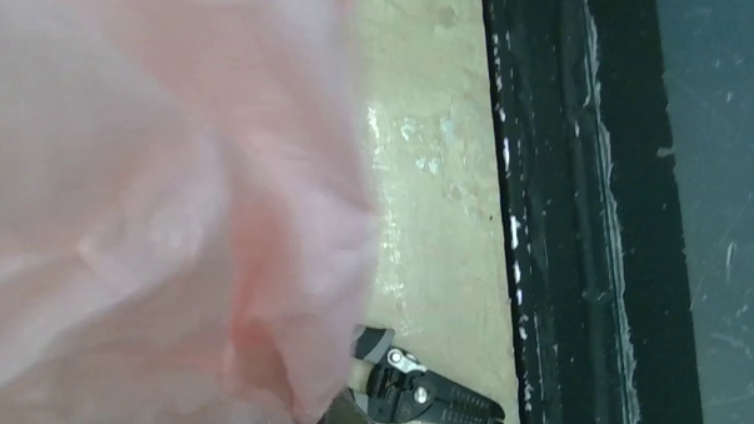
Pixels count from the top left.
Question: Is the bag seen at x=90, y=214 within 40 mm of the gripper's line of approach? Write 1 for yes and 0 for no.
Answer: 0

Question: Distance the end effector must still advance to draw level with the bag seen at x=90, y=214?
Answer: It's 6.6 cm.

